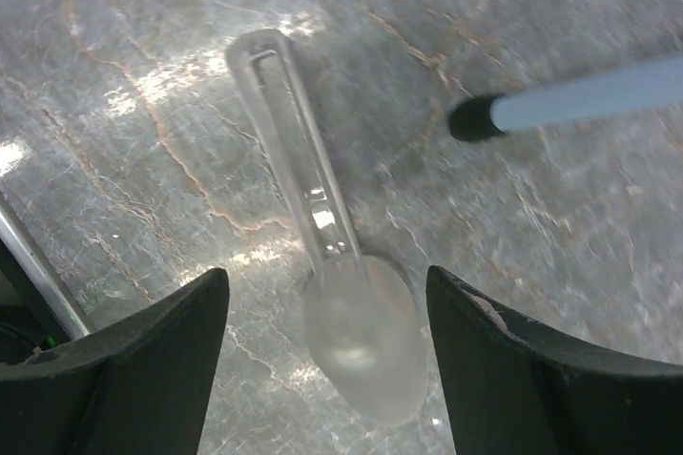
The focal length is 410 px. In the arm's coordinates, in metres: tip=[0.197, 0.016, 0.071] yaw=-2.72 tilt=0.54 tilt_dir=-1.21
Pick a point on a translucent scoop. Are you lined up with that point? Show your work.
Translucent scoop: at (361, 323)
Where the gripper would land: (321, 221)
Error right in the image: about 0.022 m
Error up in the image: about -0.061 m
Image right, in the arm's axes = (cos(yaw), sin(yaw)) = (cos(-2.72), sin(-2.72)) = (-0.912, -0.409)
Image up, in the arm's axes = (-sin(yaw), cos(yaw)) = (0.409, -0.912)
Move = error right * image right + error up * image up = 0.022 * (-0.912, -0.409) + (-0.061) * (0.409, -0.912) = (-0.045, 0.047) m
Target = tip + move = (0.197, 0.016) + (-0.045, 0.047) = (0.152, 0.063) m
Distance to move = sqrt((-0.045)^2 + 0.047^2) = 0.065 m
Lined up (within 0.02 m)? 0.065 >= 0.02, so no
